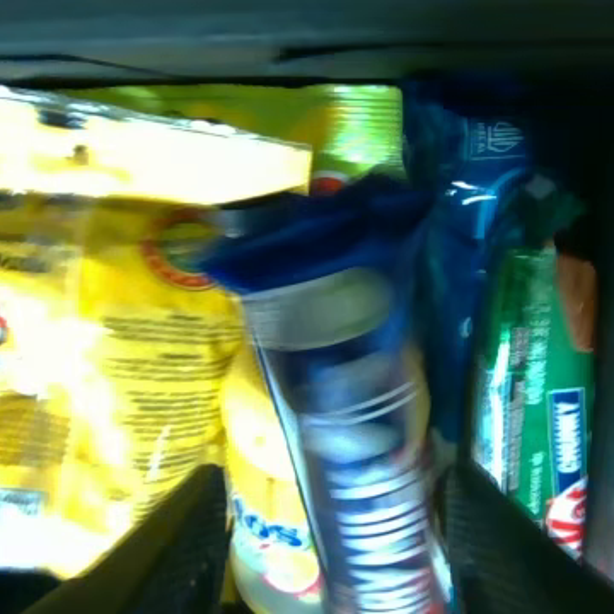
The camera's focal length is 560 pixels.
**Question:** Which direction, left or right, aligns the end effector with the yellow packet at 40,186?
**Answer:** Looks like left.

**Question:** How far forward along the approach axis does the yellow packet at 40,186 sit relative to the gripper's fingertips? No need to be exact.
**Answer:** 0.08 m ahead.

